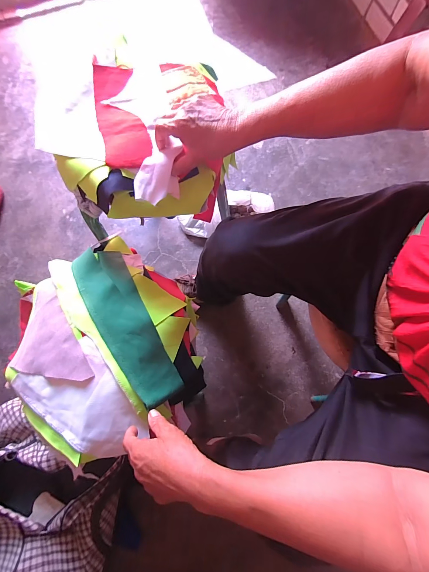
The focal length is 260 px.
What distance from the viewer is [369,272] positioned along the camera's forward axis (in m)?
0.372

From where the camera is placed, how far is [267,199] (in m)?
0.841

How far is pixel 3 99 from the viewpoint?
43.66 inches

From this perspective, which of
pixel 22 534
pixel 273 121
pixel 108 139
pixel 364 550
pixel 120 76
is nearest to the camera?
pixel 364 550

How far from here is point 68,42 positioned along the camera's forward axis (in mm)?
1375

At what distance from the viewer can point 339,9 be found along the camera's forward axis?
1.276m

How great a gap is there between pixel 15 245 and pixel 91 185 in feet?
2.168

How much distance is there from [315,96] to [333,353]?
377 mm

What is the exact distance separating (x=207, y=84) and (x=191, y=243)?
43.1 centimetres

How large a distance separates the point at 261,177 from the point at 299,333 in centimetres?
54.8

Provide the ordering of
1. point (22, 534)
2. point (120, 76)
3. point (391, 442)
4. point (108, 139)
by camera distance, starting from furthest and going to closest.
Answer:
point (22, 534)
point (120, 76)
point (108, 139)
point (391, 442)

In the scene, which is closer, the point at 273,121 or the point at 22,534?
the point at 273,121

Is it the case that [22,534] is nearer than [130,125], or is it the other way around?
[130,125]

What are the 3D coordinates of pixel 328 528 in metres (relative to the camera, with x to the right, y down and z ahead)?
(0.101, 0.215, 0.224)

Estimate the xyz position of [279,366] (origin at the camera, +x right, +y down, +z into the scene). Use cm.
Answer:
(17.9, 22.9, 73.0)

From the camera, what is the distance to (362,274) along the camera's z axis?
37.3 centimetres

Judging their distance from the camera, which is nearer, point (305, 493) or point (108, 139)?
point (305, 493)

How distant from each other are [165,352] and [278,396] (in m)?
0.409

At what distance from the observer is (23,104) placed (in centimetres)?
109.1

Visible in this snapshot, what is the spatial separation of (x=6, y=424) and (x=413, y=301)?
0.874 m

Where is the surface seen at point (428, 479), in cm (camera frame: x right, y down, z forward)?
(20.2, 18.5, 24.9)

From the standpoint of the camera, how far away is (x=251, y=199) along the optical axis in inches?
33.36

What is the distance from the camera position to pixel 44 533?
53.4 cm
